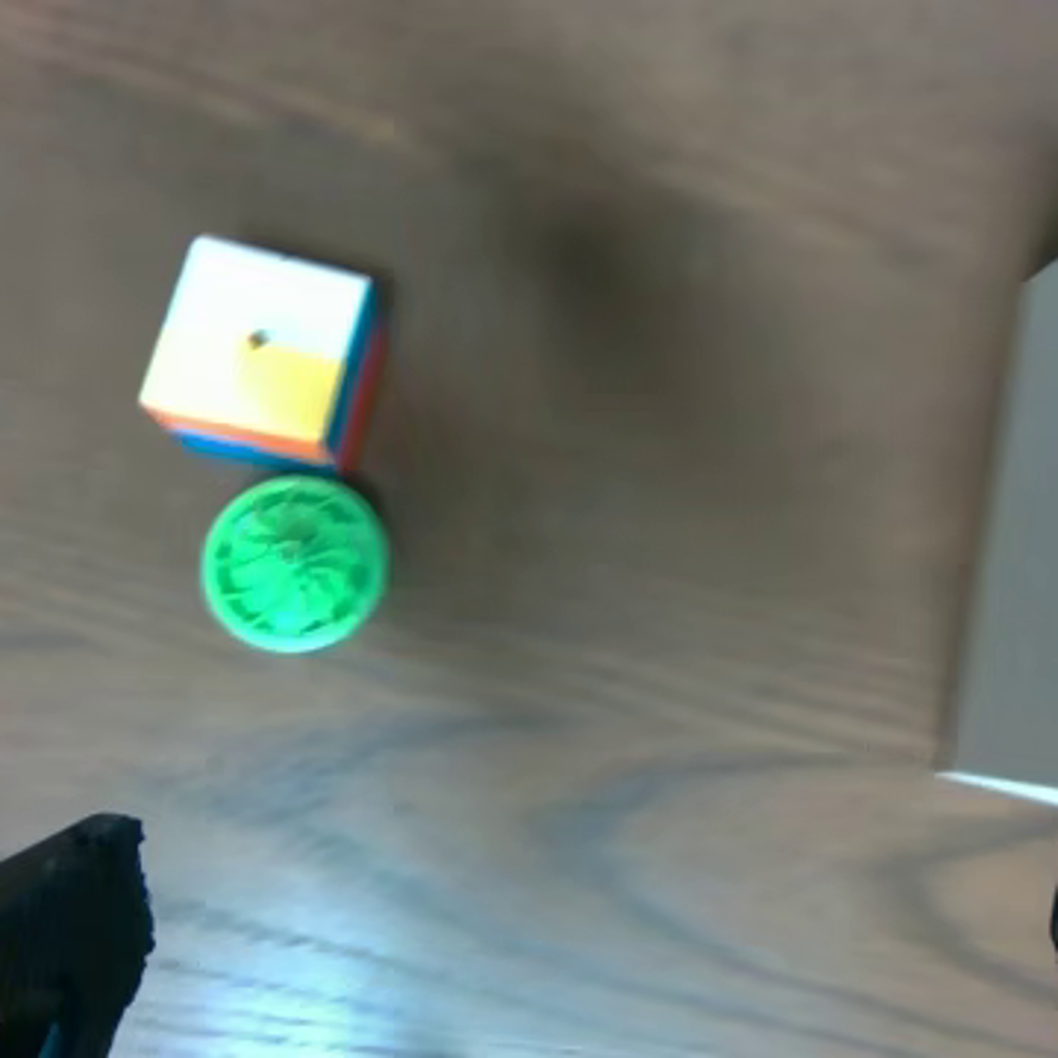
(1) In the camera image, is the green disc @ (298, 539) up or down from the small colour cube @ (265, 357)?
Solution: down
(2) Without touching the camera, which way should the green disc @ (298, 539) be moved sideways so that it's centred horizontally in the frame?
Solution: right
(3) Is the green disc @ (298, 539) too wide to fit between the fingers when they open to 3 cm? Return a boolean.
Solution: true
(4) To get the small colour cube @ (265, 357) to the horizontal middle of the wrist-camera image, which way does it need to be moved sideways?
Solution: right
